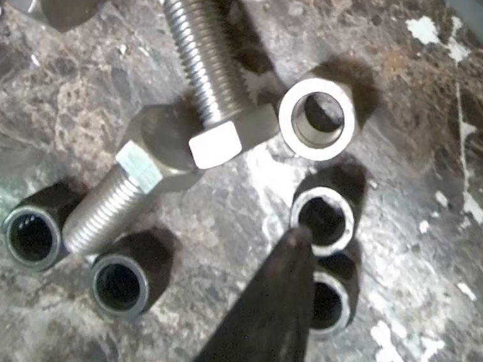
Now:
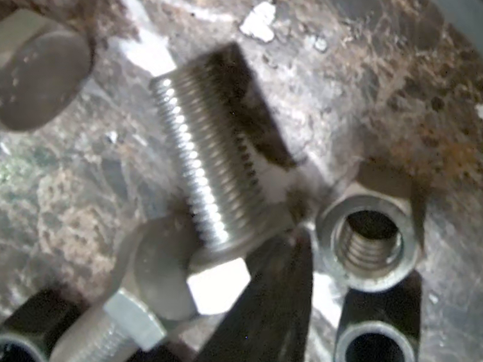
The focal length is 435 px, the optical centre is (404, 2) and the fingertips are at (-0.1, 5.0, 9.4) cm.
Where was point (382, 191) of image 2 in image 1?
[330, 80]
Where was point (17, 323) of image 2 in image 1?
[36, 199]
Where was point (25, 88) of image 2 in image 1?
out of view
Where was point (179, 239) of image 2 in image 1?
[177, 121]
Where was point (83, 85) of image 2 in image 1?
[102, 6]
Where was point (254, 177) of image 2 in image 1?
[239, 71]
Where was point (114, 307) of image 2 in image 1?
[127, 161]
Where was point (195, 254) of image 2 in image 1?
[192, 130]
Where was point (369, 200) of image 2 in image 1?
[320, 84]
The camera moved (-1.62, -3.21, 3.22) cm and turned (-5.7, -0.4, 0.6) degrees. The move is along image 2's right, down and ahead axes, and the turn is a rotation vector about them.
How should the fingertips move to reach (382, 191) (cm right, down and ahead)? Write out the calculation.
Match in image 1: (330, 80)
Lens distortion: small
With the camera's turn undone = (330, 80) rotated by (5.7, 0.4, -0.6) degrees = (335, 37)
Disparity in y = 37 - 191 = -154 px
Pixels from centre = 37 - 2 = 35 px
Depth = (focal length × move down - pixels from centre × move ahead) / disparity = (435 × (-3.21) - 35 × 3.22) / (-154) = (-1396.35 - 112.7) / (-154) = -1509.05 / (-154) = 9.8 cm
Right of the camera ≈ -0.5 cm
Down from the camera ≈ 4.0 cm
From the fingertips = (right, down, depth) - fingertips = (-0.5, 4.0, 9.8) - (-0.1, 5.0, 9.4) = (-0.4, -1.0, 0.4) cm
Is that point where the fingertips would close? maybe
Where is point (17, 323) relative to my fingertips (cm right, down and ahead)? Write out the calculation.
Match in image 1: (36, 199)
Lens distortion: small
With the camera's turn undone = (36, 199) rotated by (5.7, 0.4, -0.6) degrees = (57, 152)
Disparity in y = 152 - 323 = -171 px
Pixels from centre = 152 - 2 = 150 px
Depth = (focal length × move down - pixels from centre × move ahead) / disparity = (435 × (-3.21) - 150 × 3.22) / (-171) = (-1396.35 - 483) / (-171) = -1879.35 / (-171) = 11.0 cm
Right of the camera ≈ -9.9 cm
Down from the camera ≈ 7.7 cm
From the fingertips = (right, down, depth) - fingertips = (-9.9, 7.7, 11.0) - (-0.1, 5.0, 9.4) = (-9.8, 2.7, 1.6) cm
Is that point where the fingertips would close? no
